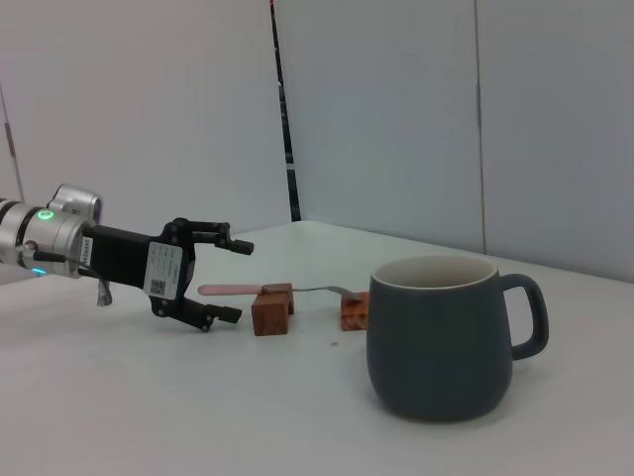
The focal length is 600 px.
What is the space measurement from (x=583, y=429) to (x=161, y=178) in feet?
2.322

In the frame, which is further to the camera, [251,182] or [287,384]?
[251,182]

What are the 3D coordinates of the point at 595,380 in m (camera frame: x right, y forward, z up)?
(0.183, 0.409, -0.095)

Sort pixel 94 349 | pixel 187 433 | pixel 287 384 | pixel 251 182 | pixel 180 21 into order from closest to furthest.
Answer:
1. pixel 187 433
2. pixel 287 384
3. pixel 94 349
4. pixel 180 21
5. pixel 251 182

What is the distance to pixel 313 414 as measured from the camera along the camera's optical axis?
396 mm

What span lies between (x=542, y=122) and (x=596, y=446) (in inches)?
15.07

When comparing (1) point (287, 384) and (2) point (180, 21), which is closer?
(1) point (287, 384)

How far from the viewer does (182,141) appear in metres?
0.911

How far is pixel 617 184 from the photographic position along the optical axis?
579 mm

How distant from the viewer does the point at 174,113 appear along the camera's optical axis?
0.899 metres

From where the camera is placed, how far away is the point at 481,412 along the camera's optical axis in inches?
14.63

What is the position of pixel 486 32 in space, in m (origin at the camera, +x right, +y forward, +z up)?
(0.177, 0.657, 0.224)

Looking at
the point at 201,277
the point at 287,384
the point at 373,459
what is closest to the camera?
the point at 373,459

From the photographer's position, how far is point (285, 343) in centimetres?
51.6

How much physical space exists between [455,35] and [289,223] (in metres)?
0.452

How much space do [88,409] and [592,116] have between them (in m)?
0.510

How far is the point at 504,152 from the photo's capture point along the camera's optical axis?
0.675 m

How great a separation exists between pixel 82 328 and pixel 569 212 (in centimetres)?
50.9

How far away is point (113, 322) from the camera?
0.611m

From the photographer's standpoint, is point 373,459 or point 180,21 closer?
point 373,459

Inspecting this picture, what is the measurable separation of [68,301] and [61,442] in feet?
1.104

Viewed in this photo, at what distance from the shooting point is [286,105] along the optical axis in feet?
3.290

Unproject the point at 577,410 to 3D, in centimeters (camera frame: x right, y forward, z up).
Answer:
(15.6, 37.4, -10.6)
